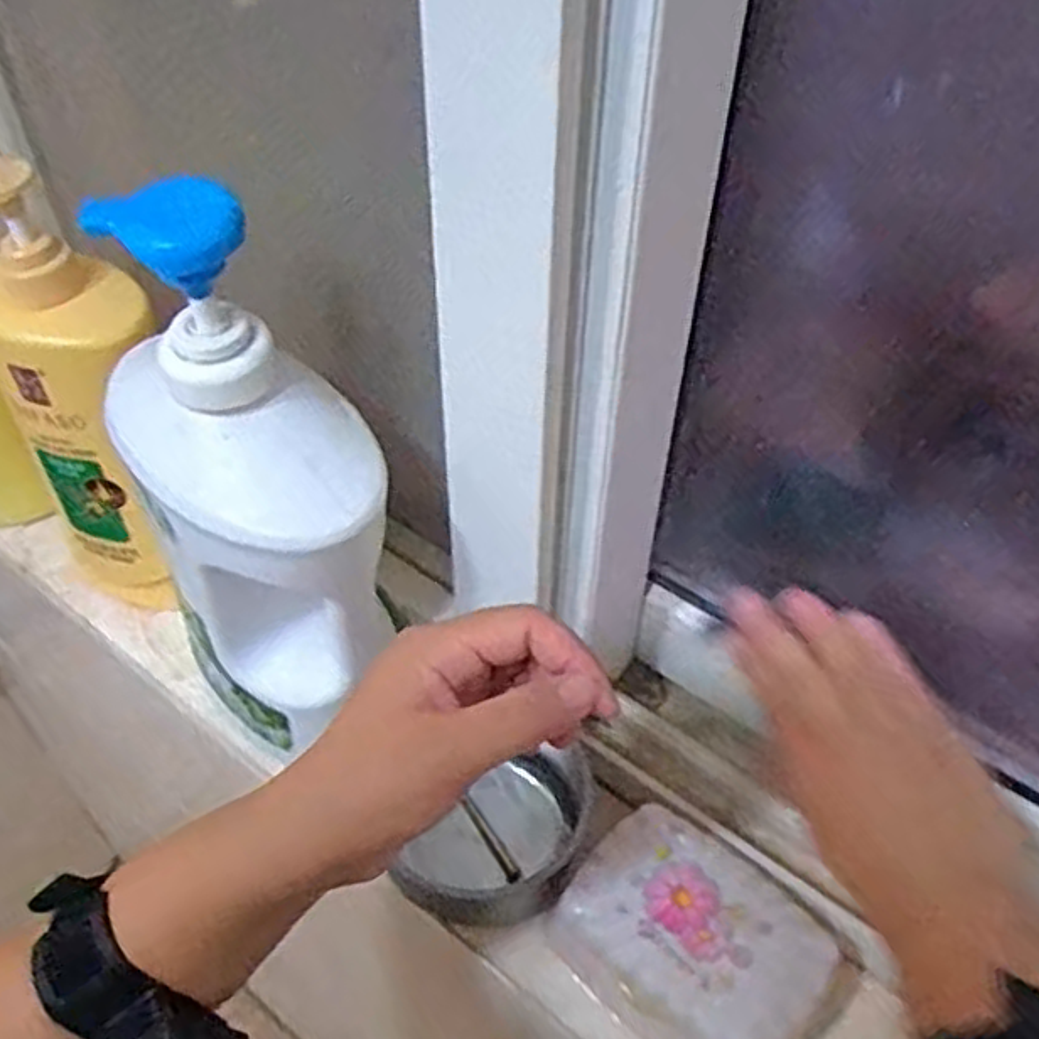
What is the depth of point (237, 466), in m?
0.38
